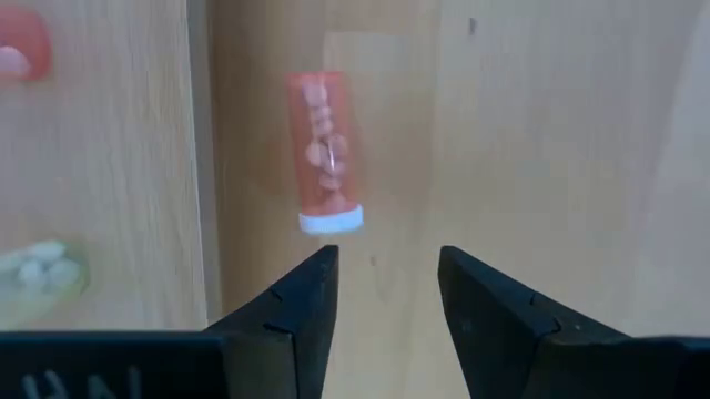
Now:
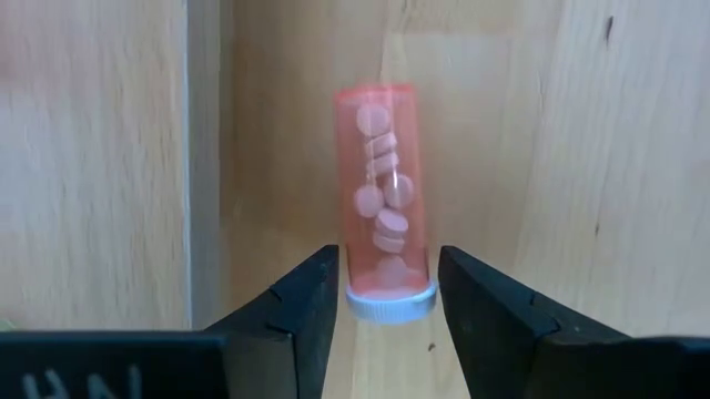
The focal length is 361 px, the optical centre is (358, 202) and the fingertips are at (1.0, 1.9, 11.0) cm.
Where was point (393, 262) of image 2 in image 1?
[334, 196]
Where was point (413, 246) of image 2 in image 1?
[348, 185]
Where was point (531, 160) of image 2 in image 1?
[428, 122]
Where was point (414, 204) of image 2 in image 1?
[348, 155]
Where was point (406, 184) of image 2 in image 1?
[341, 140]
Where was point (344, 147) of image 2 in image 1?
[295, 117]
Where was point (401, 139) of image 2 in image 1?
[335, 110]
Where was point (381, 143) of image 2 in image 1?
[321, 112]
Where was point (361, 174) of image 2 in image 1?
[309, 135]
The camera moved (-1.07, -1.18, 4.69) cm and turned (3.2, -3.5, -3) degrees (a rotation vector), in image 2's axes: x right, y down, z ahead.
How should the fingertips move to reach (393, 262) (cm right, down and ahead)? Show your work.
Match in image 1: (334, 196)
Lens distortion: small
With the camera's turn undone = (334, 196) rotated by (-3.2, 3.5, 3) degrees = (356, 215)
Parallax in y = 215 - 262 = -47 px
Pixels from centre = 215 - 202 = 13 px
Depth = (focal length × move down - pixels from centre × move ahead) / parallax = (361 × (-1.18) - 13 × 4.69) / (-47) = (-425.98 - 60.97) / (-47) = -486.95 / (-47) = 10.4 cm
Right of the camera = (x - centre x) × depth / focal length = (393 - 358) × 10.4 / 361 = 1.0 cm
Down from the camera = (y - centre y) × depth / focal length = (262 - 202) × 10.4 / 361 = 1.7 cm
From the fingertips = (right, down, depth) - fingertips = (1.0, 1.7, 10.4) - (1.0, 1.9, 11.0) = (0.0, -0.2, -0.6) cm
Would the fingertips close on that exact spot? yes
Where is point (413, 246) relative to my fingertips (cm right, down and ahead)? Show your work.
Match in image 1: (348, 185)
Lens distortion: small
With the camera's turn undone = (348, 185) rotated by (-3.2, 3.5, 3) degrees = (370, 205)
Parallax in x = 370 - 413 = -43 px
Pixels from centre = 370 - 358 = 12 px
Depth = (focal length × move right - pixels from centre × move ahead) / parallax = (361 × (-1.07) - 12 × 4.69) / (-43) = (-386.27 - 56.28) / (-43) = -442.55 / (-43) = 10.3 cm
Right of the camera = (x - centre x) × depth / focal length = (413 - 358) × 10.3 / 361 = 1.6 cm
Down from the camera = (y - centre y) × depth / focal length = (246 - 202) × 10.3 / 361 = 1.3 cm
From the fingertips = (right, down, depth) - fingertips = (1.6, 1.3, 10.3) - (1.0, 1.9, 11.0) = (0.6, -0.6, -0.7) cm
Would the fingertips close on that exact spot? yes
